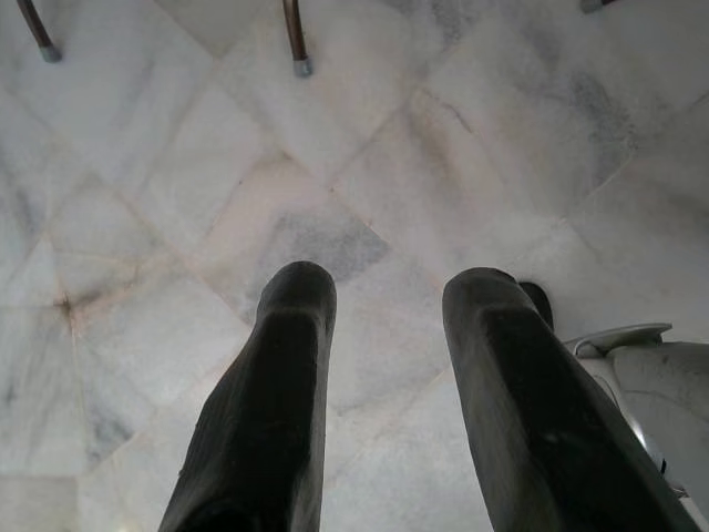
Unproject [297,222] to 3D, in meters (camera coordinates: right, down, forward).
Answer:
(-0.088, -0.063, 0.676)

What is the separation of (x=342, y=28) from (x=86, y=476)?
845 mm

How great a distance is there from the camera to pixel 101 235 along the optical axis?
75.5 cm

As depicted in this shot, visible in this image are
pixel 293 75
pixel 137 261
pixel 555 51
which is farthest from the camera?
pixel 137 261

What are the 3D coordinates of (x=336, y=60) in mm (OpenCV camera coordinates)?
(-30, -295, 656)

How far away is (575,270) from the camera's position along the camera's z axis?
60.2 centimetres

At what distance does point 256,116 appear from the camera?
0.683 meters

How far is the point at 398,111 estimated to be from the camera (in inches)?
25.20

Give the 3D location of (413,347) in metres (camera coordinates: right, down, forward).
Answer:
(0.081, 0.118, 0.649)

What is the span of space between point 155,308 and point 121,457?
0.265 m

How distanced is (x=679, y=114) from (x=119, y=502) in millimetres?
1025

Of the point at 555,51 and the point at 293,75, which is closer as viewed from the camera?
the point at 555,51

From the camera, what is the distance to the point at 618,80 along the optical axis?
1.919 feet

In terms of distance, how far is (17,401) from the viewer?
81.1 centimetres

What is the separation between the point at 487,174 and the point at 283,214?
29.9 cm

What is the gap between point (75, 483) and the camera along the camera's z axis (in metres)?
0.789

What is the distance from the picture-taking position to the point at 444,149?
62.9 cm

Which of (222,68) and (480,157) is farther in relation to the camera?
(222,68)

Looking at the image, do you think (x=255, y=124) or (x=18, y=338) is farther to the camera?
(x=18, y=338)

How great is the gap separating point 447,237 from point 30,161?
72.3 cm

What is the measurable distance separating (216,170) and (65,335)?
1.307 feet

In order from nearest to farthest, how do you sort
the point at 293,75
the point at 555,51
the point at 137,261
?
the point at 555,51, the point at 293,75, the point at 137,261

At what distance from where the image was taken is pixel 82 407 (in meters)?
0.778
